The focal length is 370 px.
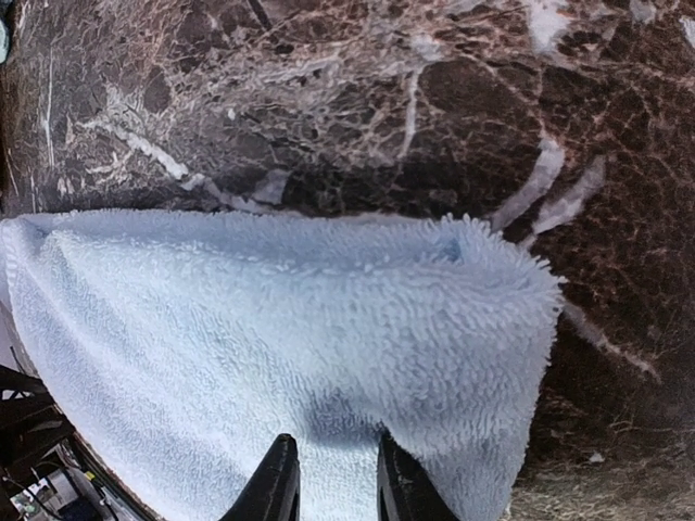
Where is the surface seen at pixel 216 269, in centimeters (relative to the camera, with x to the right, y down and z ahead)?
(-3.1, 0.2, 9.2)

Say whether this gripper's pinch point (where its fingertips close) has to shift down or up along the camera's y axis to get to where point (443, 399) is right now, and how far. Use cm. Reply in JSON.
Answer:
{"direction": "up", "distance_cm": 2.3}

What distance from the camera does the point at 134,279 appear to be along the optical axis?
0.110 m

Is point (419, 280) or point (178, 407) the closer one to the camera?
point (419, 280)

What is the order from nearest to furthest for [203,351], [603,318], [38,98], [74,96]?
[603,318]
[203,351]
[74,96]
[38,98]

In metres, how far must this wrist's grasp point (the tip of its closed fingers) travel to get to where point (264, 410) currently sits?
0.025

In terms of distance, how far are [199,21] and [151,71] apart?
2.8 centimetres

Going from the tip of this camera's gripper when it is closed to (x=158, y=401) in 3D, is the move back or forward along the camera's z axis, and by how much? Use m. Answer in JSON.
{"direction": "forward", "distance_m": 0.037}

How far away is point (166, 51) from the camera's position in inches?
3.91

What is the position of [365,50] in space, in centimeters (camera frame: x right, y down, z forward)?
(0.6, -4.5, 7.1)

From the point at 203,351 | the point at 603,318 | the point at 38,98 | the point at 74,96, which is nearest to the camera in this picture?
the point at 603,318

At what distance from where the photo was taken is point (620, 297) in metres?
0.059

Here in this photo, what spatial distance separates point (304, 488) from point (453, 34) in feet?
0.418

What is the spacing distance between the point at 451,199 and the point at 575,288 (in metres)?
0.032

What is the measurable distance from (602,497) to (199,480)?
0.470ft

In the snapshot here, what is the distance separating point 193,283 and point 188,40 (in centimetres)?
7.4

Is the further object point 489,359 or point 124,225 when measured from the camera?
point 124,225

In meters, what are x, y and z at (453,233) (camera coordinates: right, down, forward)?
(0.023, -0.005, 0.071)

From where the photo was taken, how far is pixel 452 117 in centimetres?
6.7

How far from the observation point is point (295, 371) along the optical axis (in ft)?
0.298

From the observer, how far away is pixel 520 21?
0.179 feet

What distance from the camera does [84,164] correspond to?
0.473ft

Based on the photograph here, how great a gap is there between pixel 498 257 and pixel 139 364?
132 mm

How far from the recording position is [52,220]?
149mm

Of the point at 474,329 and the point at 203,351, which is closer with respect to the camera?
the point at 474,329

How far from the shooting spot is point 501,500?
7.6cm

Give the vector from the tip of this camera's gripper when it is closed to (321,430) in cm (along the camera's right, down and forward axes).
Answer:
(-0.5, -0.7, -0.1)
